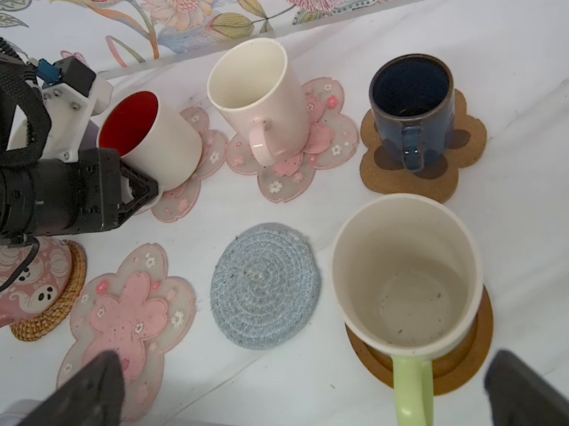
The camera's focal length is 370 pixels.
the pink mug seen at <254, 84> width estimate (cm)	7
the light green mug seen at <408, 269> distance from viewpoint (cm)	29
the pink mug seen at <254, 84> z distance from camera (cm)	38
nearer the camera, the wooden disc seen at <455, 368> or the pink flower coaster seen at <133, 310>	wooden disc
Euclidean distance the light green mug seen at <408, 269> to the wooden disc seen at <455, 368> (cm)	7
